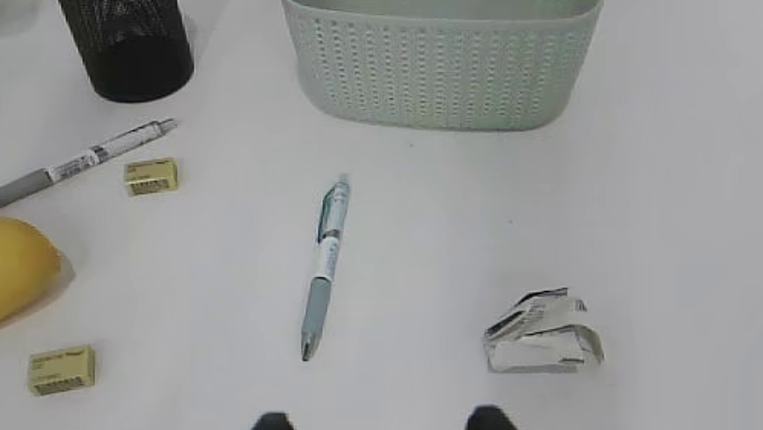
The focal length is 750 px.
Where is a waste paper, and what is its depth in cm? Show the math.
Pixel: (542, 335)
Endpoints: (485, 330), (595, 330)
Span in the image = 595 - 485 = 110 px
Physical span ~ 5.7 cm
Depth = focal length * physical span / span in the image = 750 * 5.7 / 110 = 38.9 cm
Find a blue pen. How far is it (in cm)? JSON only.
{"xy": [326, 262], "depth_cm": 43.6}
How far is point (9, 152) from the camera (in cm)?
51.7
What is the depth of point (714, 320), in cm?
41.1
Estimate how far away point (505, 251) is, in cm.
44.7
